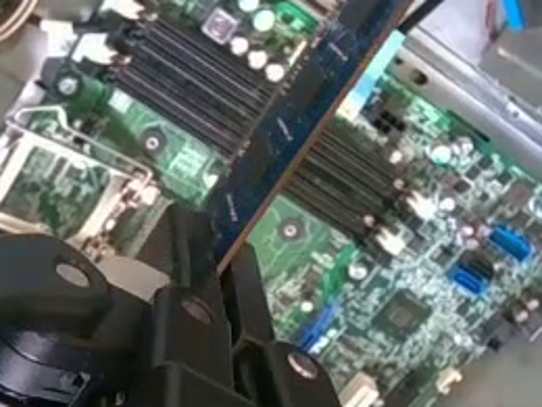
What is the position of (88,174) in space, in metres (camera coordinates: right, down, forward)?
(-0.082, -0.013, 0.365)

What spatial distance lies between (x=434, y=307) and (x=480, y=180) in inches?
2.58

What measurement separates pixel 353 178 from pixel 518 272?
0.316ft

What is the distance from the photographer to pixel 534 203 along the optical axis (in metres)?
0.389

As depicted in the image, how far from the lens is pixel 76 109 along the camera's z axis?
0.354 m

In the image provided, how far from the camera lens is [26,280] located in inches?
3.97

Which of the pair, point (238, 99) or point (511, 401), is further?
point (511, 401)

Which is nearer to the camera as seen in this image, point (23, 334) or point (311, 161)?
point (23, 334)

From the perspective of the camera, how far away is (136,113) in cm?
35.7

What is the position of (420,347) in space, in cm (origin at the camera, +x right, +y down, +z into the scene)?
(7.3, 7.2, 41.4)

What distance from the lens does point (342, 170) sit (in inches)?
14.56

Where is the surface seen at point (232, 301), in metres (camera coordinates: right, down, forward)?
(-0.007, 0.016, 0.138)

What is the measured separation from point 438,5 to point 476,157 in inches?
2.78

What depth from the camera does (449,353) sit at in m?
0.417

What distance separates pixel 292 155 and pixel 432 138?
241 millimetres

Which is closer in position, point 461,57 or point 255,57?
point 255,57

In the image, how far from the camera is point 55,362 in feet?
0.343

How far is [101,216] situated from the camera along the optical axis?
365mm

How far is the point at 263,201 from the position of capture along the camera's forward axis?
0.471ft

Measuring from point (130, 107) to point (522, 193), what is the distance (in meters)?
0.179

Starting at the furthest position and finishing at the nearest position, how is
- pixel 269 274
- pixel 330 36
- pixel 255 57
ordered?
pixel 269 274
pixel 255 57
pixel 330 36

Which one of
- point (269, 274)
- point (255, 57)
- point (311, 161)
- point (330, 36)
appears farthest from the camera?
point (269, 274)

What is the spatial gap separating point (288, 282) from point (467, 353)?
9.9 cm
